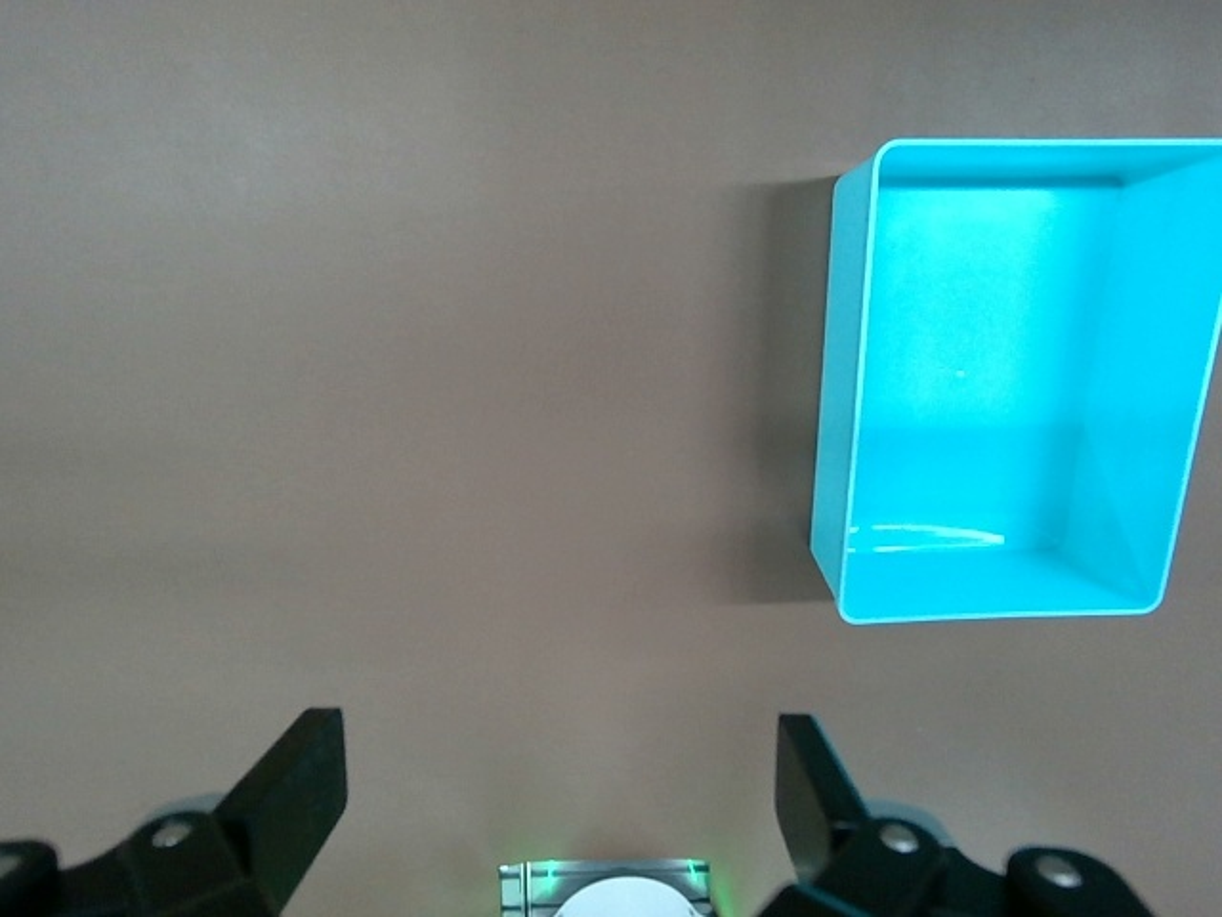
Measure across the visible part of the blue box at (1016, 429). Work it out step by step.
True size ≈ 31.0 cm
Edges: (1016, 140), (1016, 616)
Size in the image = 616 - 140 = 476 px
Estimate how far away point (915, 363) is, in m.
0.553
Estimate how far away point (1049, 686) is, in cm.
62.8
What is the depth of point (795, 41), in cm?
48.9
